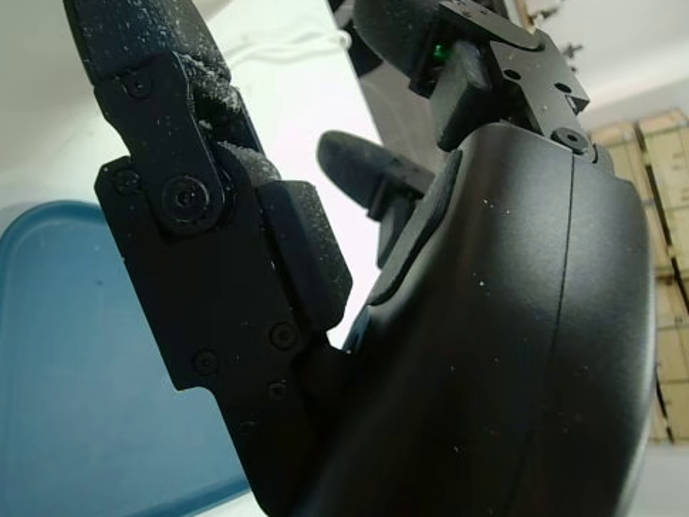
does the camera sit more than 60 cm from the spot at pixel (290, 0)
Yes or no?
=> no
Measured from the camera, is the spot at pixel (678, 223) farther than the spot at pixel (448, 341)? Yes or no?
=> yes
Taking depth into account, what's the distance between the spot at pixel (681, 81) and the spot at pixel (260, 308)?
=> I get 350.9 cm.
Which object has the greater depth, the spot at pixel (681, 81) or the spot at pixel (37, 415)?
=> The spot at pixel (681, 81) is further away.
